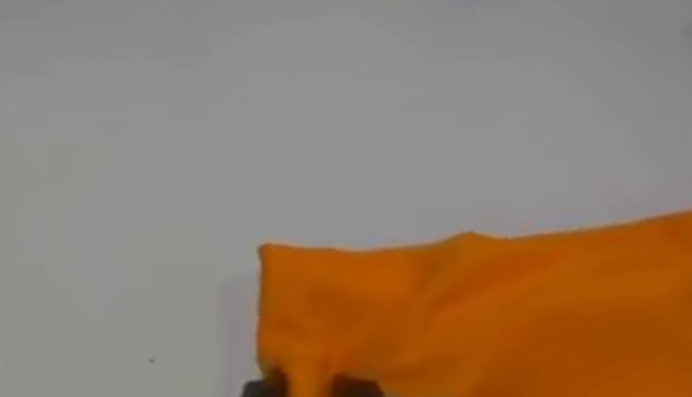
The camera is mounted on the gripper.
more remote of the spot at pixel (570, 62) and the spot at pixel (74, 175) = the spot at pixel (570, 62)
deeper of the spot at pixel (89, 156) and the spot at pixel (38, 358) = the spot at pixel (89, 156)
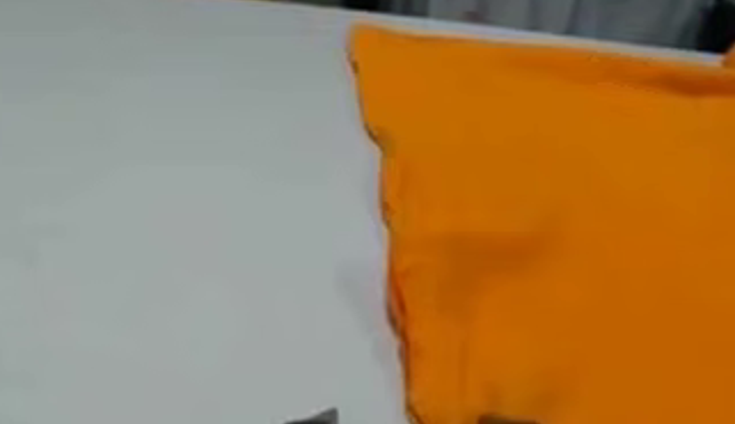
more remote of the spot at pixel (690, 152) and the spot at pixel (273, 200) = the spot at pixel (690, 152)
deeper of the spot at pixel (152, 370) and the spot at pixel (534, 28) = the spot at pixel (534, 28)
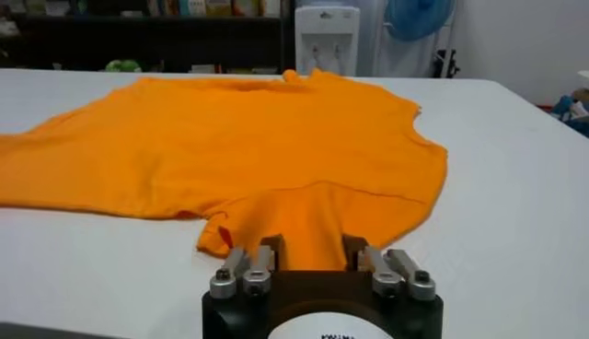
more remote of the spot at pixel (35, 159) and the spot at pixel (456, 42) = the spot at pixel (456, 42)
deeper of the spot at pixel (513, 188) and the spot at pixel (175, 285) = the spot at pixel (513, 188)
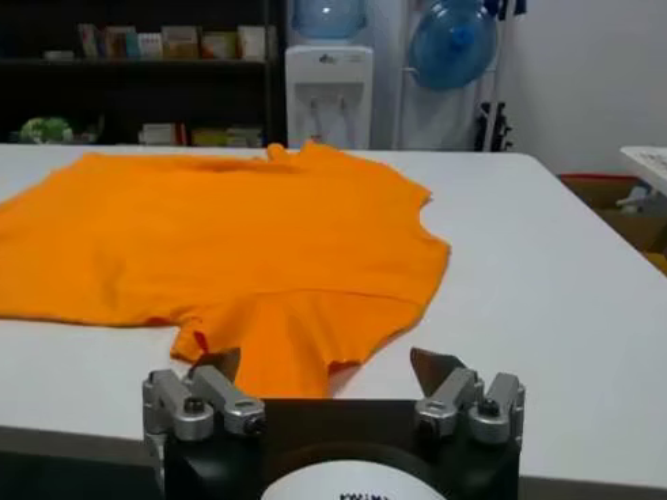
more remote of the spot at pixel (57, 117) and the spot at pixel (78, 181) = the spot at pixel (57, 117)
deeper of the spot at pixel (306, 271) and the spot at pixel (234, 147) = the spot at pixel (234, 147)
